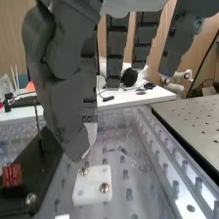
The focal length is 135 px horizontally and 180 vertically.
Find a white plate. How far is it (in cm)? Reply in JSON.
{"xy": [88, 195], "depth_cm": 19.0}
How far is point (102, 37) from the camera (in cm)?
252.3
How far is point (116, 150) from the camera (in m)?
0.288
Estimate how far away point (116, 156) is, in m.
0.270
